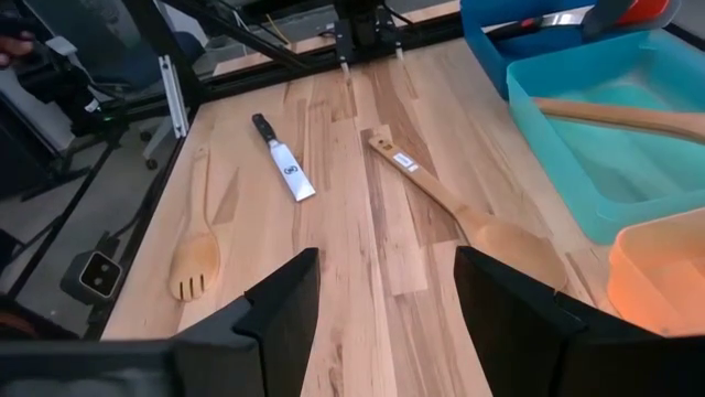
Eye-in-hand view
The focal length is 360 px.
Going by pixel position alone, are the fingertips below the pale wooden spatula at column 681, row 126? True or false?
True.
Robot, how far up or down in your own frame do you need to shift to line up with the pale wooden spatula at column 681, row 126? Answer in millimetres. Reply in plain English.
Just 5mm up.
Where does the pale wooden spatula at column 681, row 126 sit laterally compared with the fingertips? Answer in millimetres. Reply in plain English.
Something like 287mm to the right.
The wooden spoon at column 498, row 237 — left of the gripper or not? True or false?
false
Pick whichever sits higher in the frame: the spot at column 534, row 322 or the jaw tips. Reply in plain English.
In the frame, the jaw tips appear higher than the spot at column 534, row 322.
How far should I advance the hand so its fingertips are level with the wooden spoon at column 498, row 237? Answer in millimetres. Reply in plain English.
223mm from the fingertips.
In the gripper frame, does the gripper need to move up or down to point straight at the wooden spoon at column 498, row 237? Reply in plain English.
Shift down.
